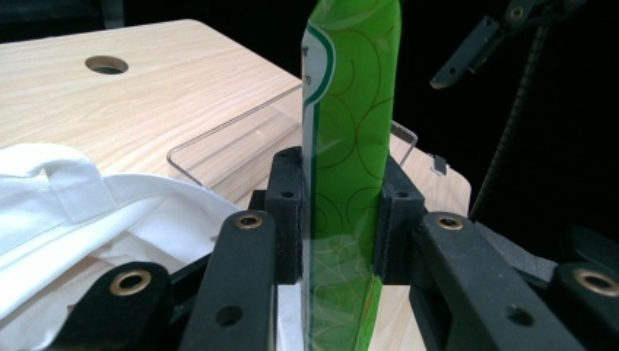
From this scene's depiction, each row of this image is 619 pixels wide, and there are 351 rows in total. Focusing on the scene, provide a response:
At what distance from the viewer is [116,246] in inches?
8.53

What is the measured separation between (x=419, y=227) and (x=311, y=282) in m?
0.037

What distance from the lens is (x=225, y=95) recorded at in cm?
45.9

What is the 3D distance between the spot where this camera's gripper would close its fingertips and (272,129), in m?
0.340

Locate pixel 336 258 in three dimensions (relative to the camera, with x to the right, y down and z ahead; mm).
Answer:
(8, 24, 91)

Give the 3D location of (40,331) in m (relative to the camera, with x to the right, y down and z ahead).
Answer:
(-0.160, 0.092, 0.188)

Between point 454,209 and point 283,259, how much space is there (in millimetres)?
421

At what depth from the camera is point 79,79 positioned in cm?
38.0

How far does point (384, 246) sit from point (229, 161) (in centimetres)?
30.3

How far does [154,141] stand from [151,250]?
0.172 metres

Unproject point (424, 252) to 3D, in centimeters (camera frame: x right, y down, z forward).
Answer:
(2.7, 1.8, 7.4)

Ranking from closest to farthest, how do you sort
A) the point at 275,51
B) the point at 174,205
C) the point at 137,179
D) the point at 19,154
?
the point at 19,154 < the point at 137,179 < the point at 174,205 < the point at 275,51

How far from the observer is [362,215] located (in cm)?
8.6

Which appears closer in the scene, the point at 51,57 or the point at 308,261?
the point at 308,261

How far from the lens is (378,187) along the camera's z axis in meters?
0.084

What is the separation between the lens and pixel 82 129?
12.87 inches

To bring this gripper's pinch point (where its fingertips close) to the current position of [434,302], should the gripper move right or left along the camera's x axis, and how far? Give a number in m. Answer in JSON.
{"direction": "right", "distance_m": 0.019}

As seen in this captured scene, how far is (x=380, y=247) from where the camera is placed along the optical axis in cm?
8.8

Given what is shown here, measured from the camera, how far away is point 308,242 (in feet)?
0.294

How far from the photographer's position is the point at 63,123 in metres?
0.325

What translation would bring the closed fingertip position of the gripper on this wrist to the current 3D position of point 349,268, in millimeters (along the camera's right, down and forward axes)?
(2, 25, -19)

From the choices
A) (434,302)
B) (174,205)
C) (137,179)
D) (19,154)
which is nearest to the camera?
(434,302)

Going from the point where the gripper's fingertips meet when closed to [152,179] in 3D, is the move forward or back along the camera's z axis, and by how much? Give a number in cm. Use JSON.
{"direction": "forward", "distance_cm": 7.0}

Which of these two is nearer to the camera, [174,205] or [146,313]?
[146,313]

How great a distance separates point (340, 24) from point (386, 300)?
28.9cm

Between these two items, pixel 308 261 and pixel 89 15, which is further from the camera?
pixel 89 15

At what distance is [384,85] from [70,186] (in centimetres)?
17.4
